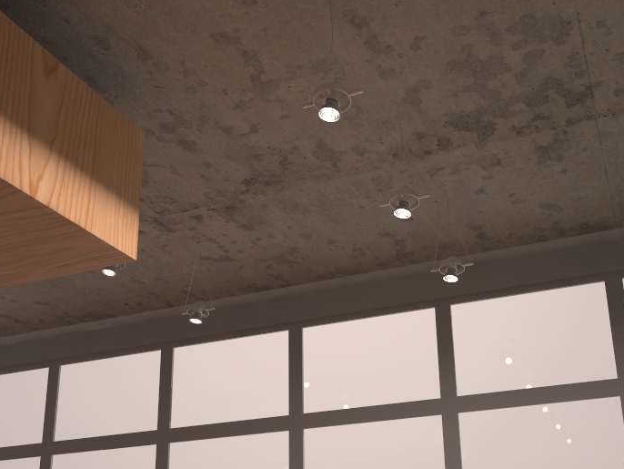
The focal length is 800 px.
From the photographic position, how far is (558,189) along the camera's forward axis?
4.33 metres

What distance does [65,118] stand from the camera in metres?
2.96

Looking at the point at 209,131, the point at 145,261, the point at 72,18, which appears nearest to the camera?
the point at 72,18

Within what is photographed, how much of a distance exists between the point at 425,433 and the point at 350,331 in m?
0.85

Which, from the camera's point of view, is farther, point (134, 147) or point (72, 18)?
point (134, 147)

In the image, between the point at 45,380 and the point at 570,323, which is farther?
the point at 45,380

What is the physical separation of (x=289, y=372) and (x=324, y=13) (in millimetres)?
2774

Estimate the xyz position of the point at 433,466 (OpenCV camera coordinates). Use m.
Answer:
(0.72, 1.37, 4.63)

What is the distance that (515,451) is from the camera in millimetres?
4473

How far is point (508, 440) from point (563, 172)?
1545 mm

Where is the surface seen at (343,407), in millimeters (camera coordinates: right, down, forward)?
(199, 1095, 5015)

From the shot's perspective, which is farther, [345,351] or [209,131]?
[345,351]

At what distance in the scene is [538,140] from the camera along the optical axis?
12.8 ft

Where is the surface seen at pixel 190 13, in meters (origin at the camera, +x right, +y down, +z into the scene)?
(-0.45, -0.80, 3.09)

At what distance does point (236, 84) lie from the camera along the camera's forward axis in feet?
11.4

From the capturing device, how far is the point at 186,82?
3.46 m

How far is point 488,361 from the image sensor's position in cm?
475

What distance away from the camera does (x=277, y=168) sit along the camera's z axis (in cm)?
411

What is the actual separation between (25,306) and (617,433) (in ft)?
13.4

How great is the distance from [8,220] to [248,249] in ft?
7.29

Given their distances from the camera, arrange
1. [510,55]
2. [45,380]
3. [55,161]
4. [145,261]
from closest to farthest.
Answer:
[55,161], [510,55], [145,261], [45,380]

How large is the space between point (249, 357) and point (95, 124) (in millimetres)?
2658

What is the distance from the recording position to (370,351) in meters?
5.09
